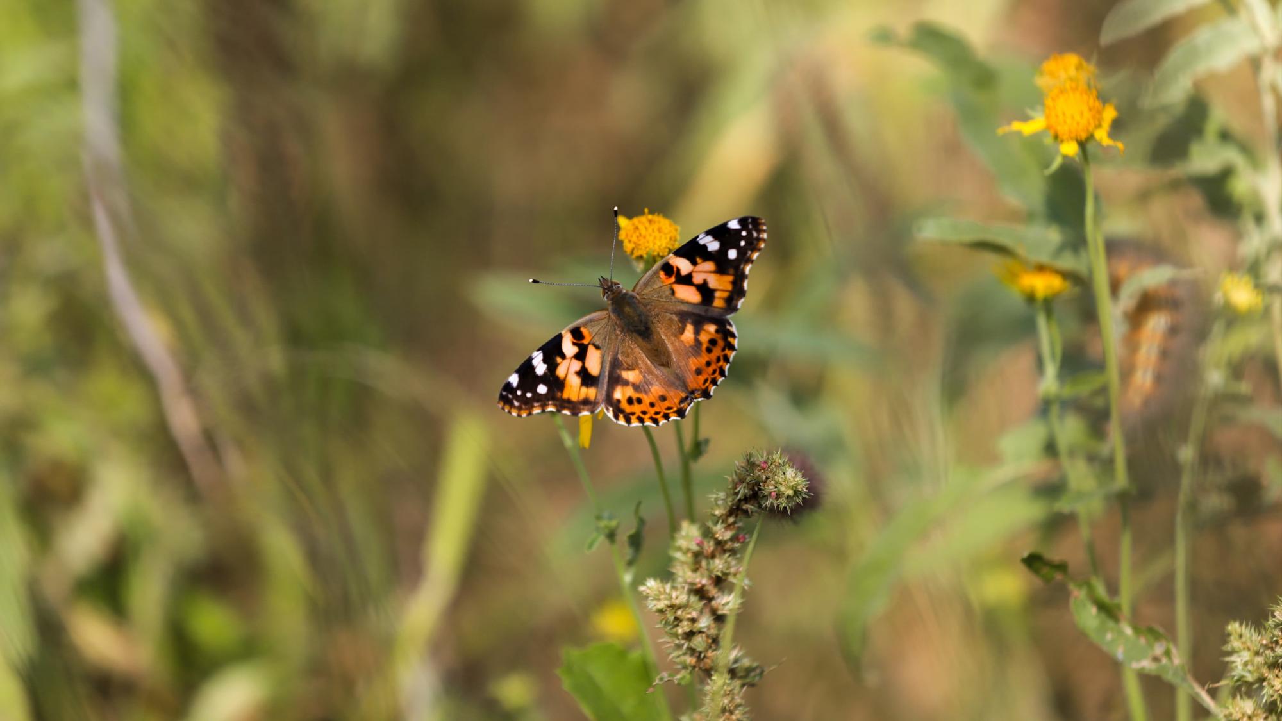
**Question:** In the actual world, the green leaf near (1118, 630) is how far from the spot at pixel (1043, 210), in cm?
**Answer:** 10.3

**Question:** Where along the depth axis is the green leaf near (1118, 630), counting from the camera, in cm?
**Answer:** 25.4

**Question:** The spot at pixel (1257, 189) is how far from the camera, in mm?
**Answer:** 312

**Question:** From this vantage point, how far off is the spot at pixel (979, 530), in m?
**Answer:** 0.343

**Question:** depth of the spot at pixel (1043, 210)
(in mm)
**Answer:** 308

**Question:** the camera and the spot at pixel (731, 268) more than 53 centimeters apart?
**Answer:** no

